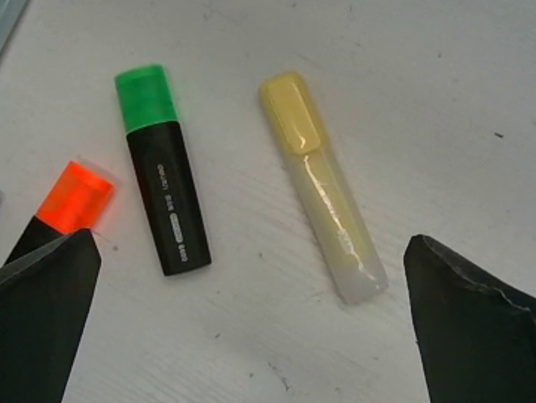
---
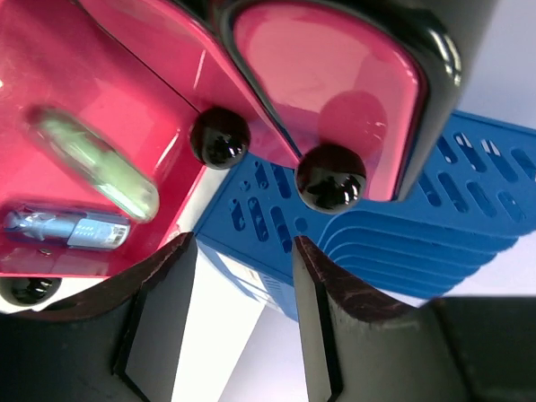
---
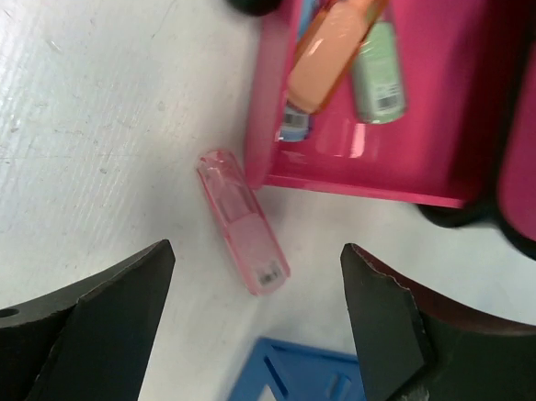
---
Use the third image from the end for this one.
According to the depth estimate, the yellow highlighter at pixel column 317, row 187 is 28 cm from the camera.
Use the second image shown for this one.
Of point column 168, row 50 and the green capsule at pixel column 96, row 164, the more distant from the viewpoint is the green capsule at pixel column 96, row 164.
